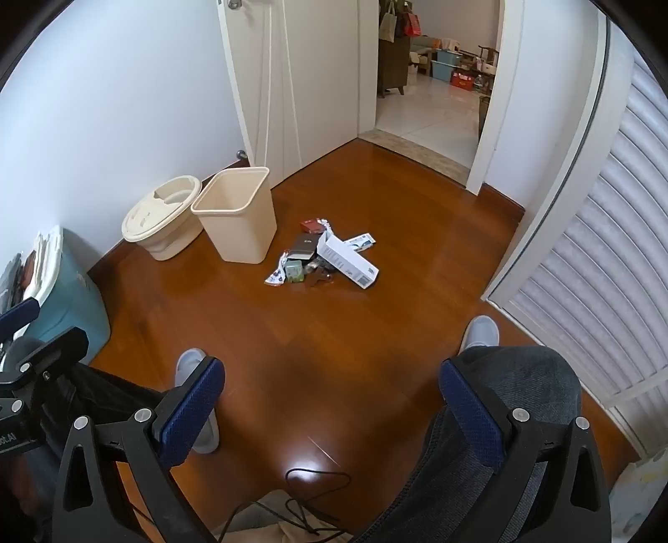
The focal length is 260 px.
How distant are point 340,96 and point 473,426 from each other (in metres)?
1.465

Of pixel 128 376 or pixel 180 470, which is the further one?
pixel 128 376

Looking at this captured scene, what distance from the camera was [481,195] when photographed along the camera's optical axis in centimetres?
110.3

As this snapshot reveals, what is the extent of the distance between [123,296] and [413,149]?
1733 mm

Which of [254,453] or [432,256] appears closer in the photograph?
[254,453]

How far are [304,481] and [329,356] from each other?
33.8 cm

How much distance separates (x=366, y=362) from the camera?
0.654 metres

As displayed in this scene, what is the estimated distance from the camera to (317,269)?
80.0 cm

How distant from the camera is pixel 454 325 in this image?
2.333ft

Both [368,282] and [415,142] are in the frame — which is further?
[415,142]

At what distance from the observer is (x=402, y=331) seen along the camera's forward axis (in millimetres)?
704

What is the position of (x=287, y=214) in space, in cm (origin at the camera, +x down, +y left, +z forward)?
(-28.8, 17.7, 101.4)

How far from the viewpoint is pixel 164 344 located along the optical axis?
0.686m

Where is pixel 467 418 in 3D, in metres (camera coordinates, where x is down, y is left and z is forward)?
(0.052, -0.053, 0.081)

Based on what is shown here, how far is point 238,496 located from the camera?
43.8 centimetres

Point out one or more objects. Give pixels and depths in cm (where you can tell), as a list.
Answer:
- long white carton (347, 260): 73.2 cm
- dark box (304, 247): 81.6 cm
- round beige lidded bucket (161, 219): 75.0 cm
- teal storage box (71, 293)
- red packet (311, 226): 92.3 cm
- louvred door (585, 267)

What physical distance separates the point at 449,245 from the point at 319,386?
69.6cm

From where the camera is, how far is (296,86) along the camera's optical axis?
2.788 feet
